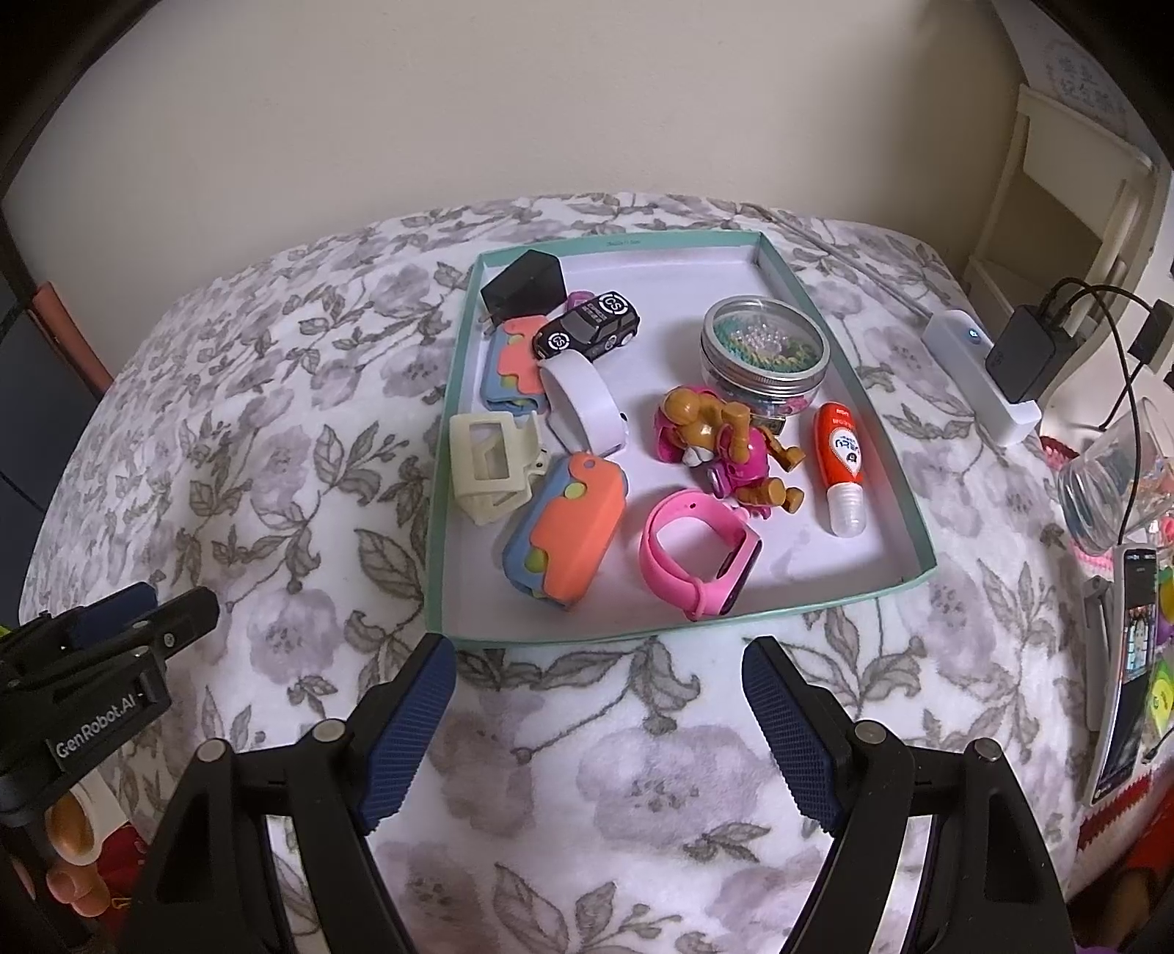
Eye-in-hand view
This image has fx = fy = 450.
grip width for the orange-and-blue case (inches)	1.6
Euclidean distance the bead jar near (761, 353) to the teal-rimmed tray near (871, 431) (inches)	3.0
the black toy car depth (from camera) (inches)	9.4
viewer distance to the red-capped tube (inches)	7.9
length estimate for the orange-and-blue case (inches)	2.8
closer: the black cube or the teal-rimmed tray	teal-rimmed tray
